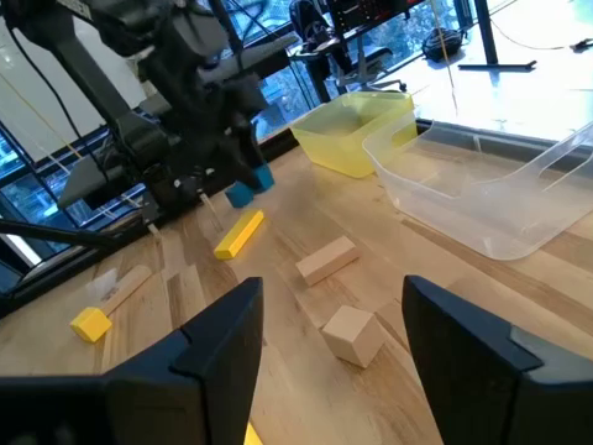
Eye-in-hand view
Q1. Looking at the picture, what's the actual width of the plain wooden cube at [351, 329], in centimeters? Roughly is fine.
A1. About 4 centimeters

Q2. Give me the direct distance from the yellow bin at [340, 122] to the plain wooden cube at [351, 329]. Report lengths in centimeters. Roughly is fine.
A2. About 51 centimeters

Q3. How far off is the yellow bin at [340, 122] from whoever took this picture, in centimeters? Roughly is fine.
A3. About 73 centimeters

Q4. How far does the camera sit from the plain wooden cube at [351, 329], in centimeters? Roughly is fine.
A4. About 29 centimeters

